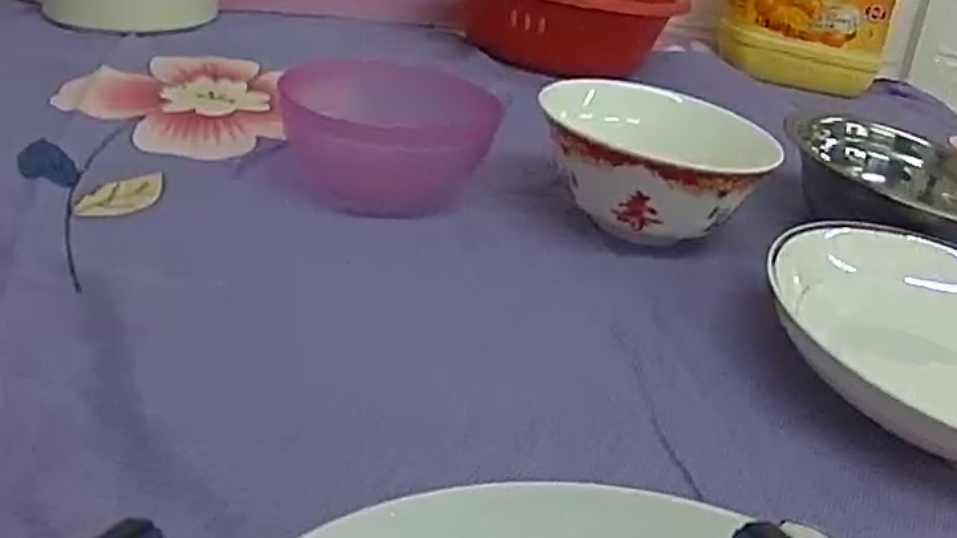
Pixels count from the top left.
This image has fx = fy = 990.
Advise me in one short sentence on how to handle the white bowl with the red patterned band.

Grip it gently by the rim and set it down softly, as it looks like breakable ceramic.

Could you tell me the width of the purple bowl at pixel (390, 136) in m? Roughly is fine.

0.09

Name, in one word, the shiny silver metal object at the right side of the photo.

Bowl

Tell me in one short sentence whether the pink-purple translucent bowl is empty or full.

The pink-purple bowl is empty.

